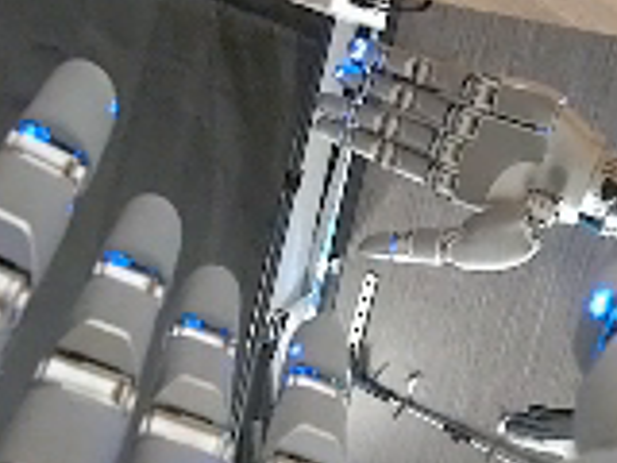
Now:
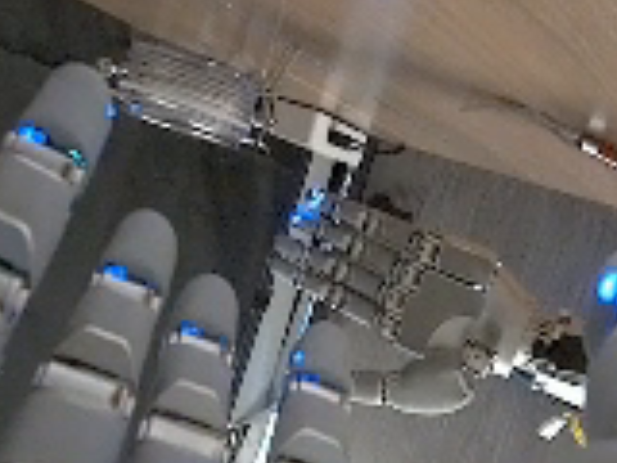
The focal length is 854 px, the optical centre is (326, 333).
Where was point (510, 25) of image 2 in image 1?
out of view
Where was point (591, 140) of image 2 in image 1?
out of view
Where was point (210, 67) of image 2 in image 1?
out of view
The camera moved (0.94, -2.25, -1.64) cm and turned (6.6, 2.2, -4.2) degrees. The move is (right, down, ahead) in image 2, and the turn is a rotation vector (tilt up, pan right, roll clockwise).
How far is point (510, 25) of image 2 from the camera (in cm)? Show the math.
Same point in image 1: out of view, so can't triangulate
Estimated depth ~ 40.8 cm
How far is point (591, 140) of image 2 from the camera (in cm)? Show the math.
Same point in image 1: out of view, so can't triangulate
Estimated depth ~ 62.6 cm
